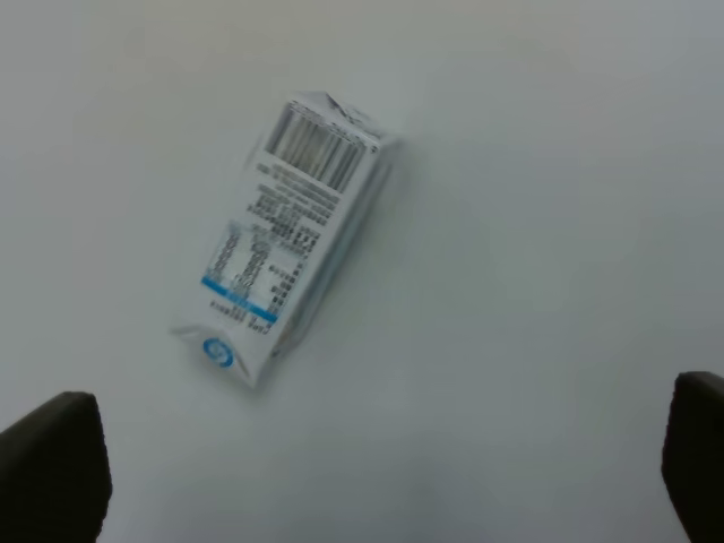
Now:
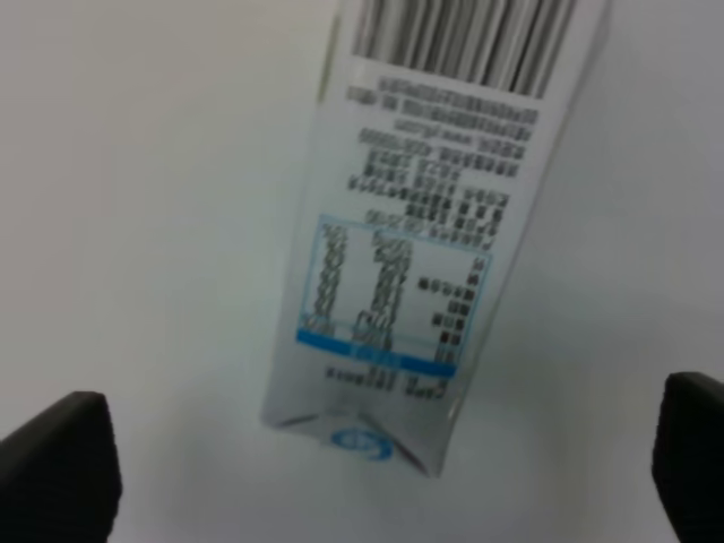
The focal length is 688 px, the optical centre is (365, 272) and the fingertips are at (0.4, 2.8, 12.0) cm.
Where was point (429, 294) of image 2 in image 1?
[272, 274]
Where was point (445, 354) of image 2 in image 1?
[273, 309]
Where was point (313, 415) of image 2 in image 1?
[197, 327]
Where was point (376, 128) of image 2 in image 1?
[266, 185]
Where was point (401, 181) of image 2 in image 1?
[272, 213]
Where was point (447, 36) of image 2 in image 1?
[306, 154]
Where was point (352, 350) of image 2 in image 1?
[227, 294]
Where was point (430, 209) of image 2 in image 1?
[283, 231]
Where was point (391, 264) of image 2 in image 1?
[258, 253]
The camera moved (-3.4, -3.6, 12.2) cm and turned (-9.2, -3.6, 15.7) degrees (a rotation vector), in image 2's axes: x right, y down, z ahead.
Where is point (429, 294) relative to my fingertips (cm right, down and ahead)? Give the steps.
Match in image 1: (272, 274)
Lens distortion: small
Corrected for the turn = (272, 274) rotated by (9.2, 3.6, -15.7) degrees = (303, 184)
Shift in x = 303 − 429 = -126 px
Pixels from centre = 303 − 365 = -62 px
Depth = (focal length × move right − pixels from centre × move ahead) ÷ shift = (688 × (-3.4) − (-62) × 12.2) ÷ (-126) = (-2339.2 − (-756.4)) ÷ (-126) = -1582.8 ÷ (-126) = 12.6 cm
Right of the camera = (x − centre x) × depth ÷ focal length = (429 − 365) × 12.6 ÷ 688 = 1.2 cm
Down from the camera = (y − centre y) × depth ÷ focal length = (294 − 272) × 12.6 ÷ 688 = 0.4 cm
From the fingertips = (right, down, depth) − fingertips = (1.2, 0.4, 12.6) − (0.4, 2.8, 12.0) = (0.8, -2.4, 0.6) cm
Between the fingers? no
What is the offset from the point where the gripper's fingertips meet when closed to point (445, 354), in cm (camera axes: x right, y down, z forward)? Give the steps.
Match in image 1: (273, 309)
Lens distortion: small
Corrected for the turn = (273, 309) rotated by (9.2, 3.6, -15.7) degrees = (314, 217)
Shift in y = 217 − 354 = -137 px
Pixels from centre = 217 − 272 = -55 px
Depth = (focal length × move down − pixels from centre × move ahead) ÷ shift = (688 × (-3.6) − (-55) × 12.2) ÷ (-137) = (-2476.8 − (-671)) ÷ (-137) = -1805.8 ÷ (-137) = 13.2 cm
Right of the camera = (x − centre x) × depth ÷ focal length = (445 − 365) × 13.2 ÷ 688 = 1.5 cm
Down from the camera = (y − centre y) × depth ÷ focal length = (354 − 272) × 13.2 ÷ 688 = 1.6 cm
From the fingertips = (right, down, depth) − fingertips = (1.5, 1.6, 13.2) − (0.4, 2.8, 12.0) = (1.1, -1.2, 1.2) cm
Between the fingers? no
